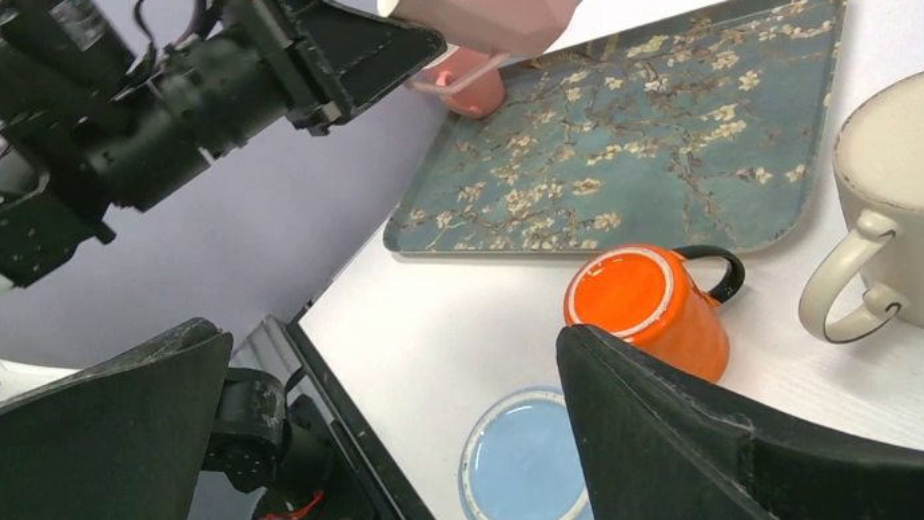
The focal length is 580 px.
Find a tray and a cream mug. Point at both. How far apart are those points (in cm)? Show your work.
Tray: at (646, 143), depth ≈ 54.2 cm
Cream mug: at (901, 154), depth ≈ 28.4 cm
Offset across the image ≈ 6.0 cm
Depth offset = 54.2 - 28.4 = 25.8 cm
Total distance = √(offset across the image² + depth offset²) = √(6.0² + 25.8²) = 26.5 cm
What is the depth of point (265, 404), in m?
0.490
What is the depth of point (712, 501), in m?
0.078
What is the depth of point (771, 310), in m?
0.389
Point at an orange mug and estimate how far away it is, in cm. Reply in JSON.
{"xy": [634, 294], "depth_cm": 36.5}
